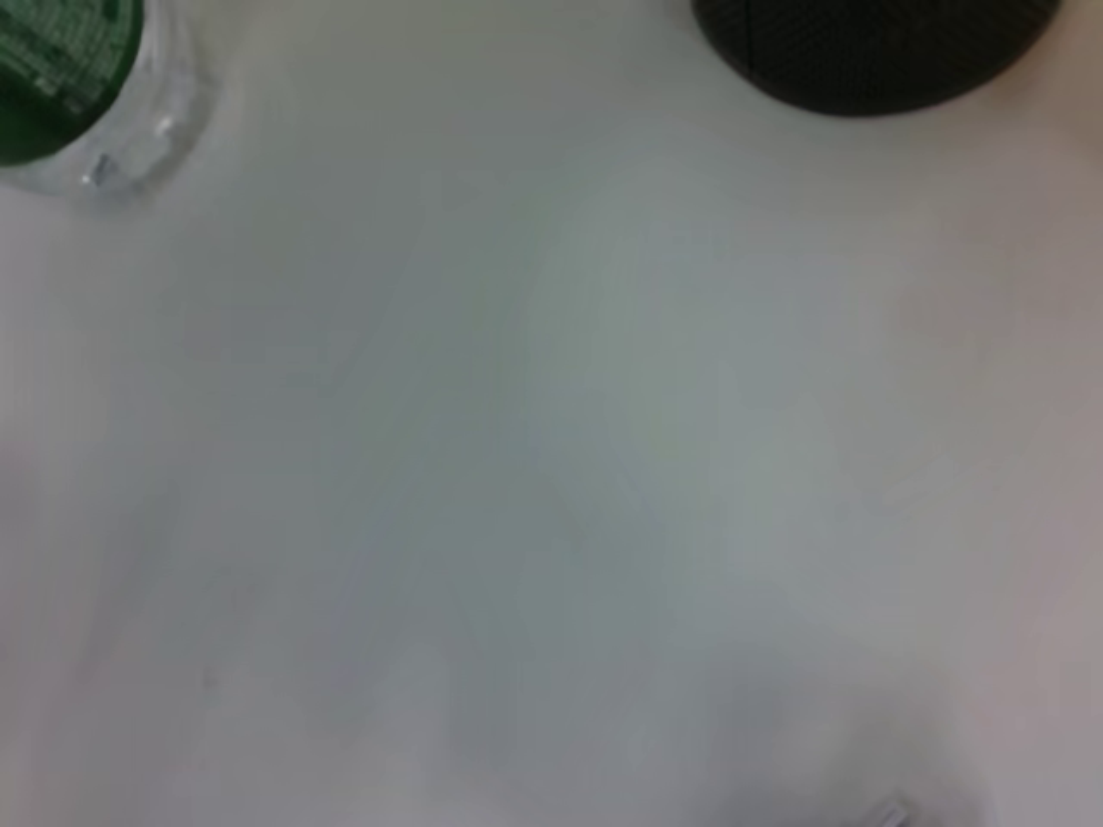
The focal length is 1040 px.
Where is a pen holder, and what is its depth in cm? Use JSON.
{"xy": [879, 43], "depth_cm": 18.8}
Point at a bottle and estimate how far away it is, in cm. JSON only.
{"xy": [69, 76], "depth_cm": 21.1}
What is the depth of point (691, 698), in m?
0.202
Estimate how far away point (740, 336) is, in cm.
21.2
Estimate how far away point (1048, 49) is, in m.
0.209
